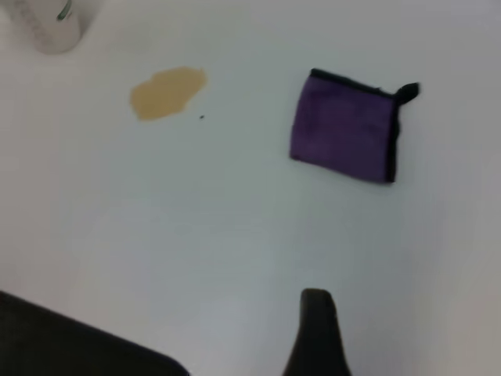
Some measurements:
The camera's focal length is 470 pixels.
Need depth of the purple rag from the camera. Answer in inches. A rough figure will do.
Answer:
20
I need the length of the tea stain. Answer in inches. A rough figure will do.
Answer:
3
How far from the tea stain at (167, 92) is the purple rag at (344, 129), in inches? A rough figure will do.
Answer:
8
